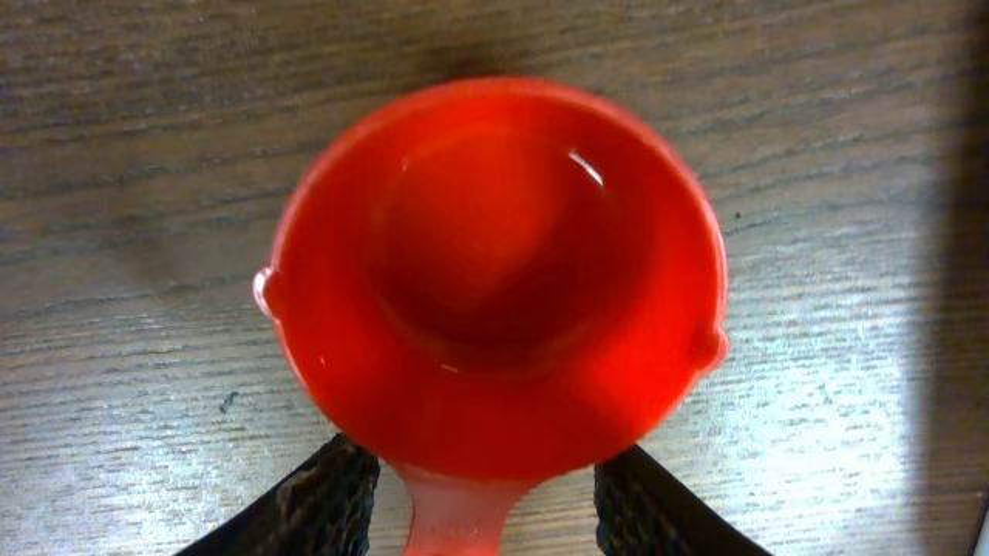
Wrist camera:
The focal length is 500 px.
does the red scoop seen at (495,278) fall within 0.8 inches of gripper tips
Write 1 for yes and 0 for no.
0
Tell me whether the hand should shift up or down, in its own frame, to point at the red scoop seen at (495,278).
up
